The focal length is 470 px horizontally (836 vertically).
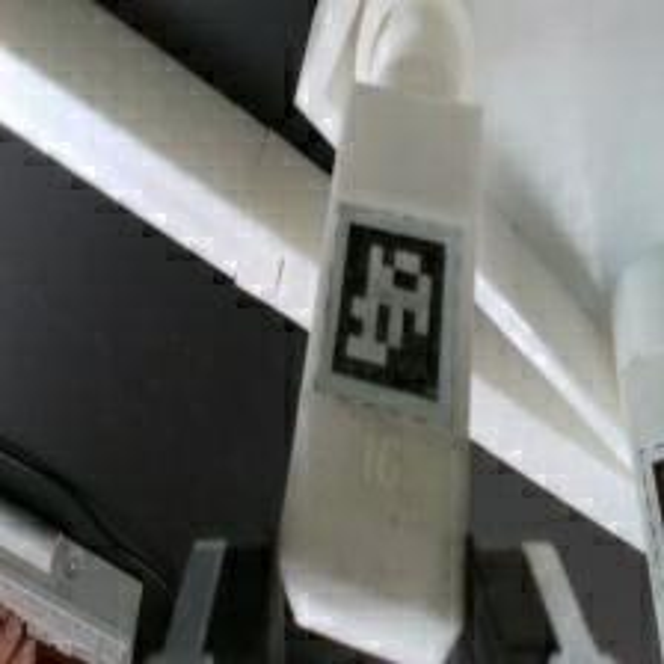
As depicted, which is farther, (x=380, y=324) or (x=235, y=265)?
(x=235, y=265)

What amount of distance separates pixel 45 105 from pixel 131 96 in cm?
2.8

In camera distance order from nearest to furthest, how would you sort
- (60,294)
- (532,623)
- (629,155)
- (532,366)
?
(532,623), (629,155), (532,366), (60,294)

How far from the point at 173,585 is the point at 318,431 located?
360 mm

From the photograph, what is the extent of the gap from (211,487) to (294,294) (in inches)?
6.61

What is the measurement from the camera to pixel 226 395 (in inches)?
10.40

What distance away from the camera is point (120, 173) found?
16.6 centimetres

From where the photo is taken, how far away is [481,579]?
7.4 cm

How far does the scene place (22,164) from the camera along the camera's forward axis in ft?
0.709

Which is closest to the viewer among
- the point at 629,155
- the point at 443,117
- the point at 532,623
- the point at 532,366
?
the point at 532,623

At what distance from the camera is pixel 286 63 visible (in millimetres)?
168

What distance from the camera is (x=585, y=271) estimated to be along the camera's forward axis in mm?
178

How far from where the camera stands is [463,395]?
82mm

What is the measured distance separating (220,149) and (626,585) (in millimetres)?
258

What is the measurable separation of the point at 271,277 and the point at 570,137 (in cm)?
10.7

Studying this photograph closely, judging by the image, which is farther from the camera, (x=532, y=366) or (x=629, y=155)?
(x=532, y=366)

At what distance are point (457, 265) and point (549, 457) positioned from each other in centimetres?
12.4

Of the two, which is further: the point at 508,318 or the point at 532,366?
the point at 532,366

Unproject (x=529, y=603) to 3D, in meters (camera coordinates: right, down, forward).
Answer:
(0.029, 0.023, 0.070)

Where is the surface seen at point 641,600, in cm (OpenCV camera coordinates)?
(17.6, 8.9, 27.1)

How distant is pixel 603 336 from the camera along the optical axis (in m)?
0.179

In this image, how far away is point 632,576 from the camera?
0.862ft

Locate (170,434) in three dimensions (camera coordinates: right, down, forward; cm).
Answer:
(-10.4, 3.8, 29.4)
